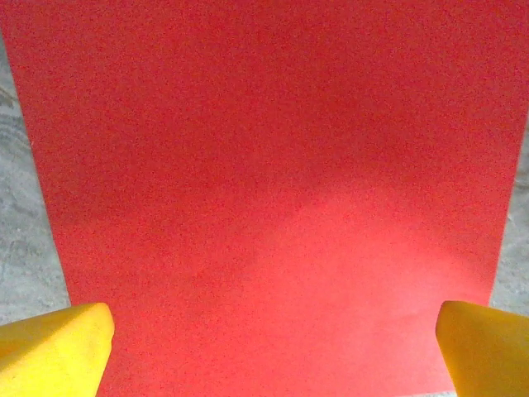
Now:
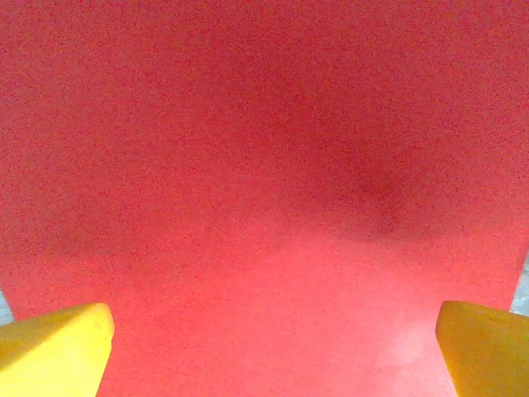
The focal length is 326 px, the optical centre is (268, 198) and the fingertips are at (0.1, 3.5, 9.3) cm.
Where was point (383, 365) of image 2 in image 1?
[393, 317]
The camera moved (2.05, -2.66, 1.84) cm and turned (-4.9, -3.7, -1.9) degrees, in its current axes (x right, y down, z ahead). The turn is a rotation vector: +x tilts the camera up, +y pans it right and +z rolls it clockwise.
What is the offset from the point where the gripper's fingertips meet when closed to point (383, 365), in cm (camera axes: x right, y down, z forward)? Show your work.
Same point in image 1: (393, 317)
Lens distortion: small
Corrected for the turn = (393, 317) rotated by (4.9, 3.7, 1.9) degrees = (410, 293)
Parallax in y = 293 - 365 = -72 px
Pixels from centre = 293 - 198 = 95 px
Depth = (focal length · move down - pixels from centre · move ahead) / parallax = (326 · (-2.66) - 95 · 1.84) / (-72) = (-867.16 - 174.8) / (-72) = -1041.96 / (-72) = 14.5 cm
Right of the camera ≈ 5.2 cm
Down from the camera ≈ 7.6 cm
Offset = (right, down, depth) - fingertips = (5.2, 7.6, 14.5) - (0.1, 3.5, 9.3) = (5.1, 4.1, 5.2) cm
Is that point where the fingertips would close? no
